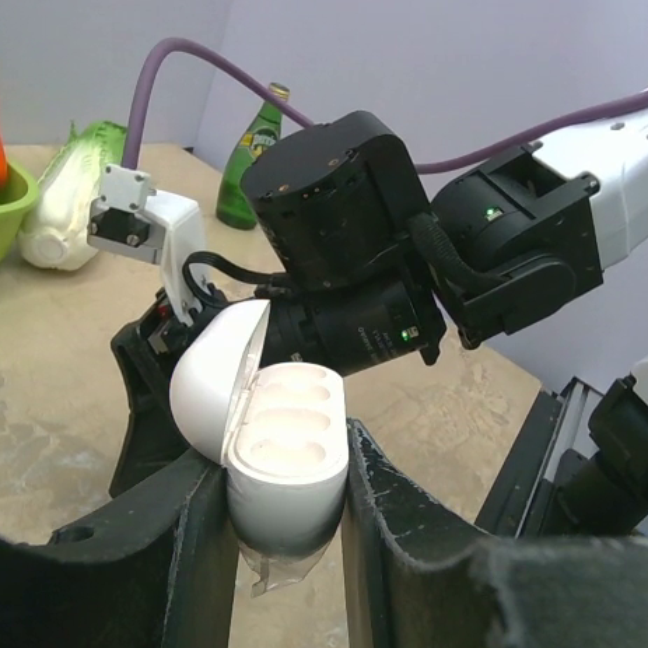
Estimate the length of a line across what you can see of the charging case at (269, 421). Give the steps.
Actual size ≈ 5.4 cm
Endpoints: (214, 320), (332, 535)
Apparent size = √((332 − 214)² + (535 − 320)²) = 245 px
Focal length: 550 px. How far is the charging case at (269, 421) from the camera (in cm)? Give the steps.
Distance from the camera = focal length × actual size / apparent size = 550 × 5.4 / 245 = 12.1 cm
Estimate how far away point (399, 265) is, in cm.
25.0
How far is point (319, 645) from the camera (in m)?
0.323
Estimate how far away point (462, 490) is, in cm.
48.7
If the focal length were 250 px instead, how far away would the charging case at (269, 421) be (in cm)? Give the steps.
Distance from the camera = focal length × actual size / apparent size = 250 × 5.4 / 245 = 5.5 cm
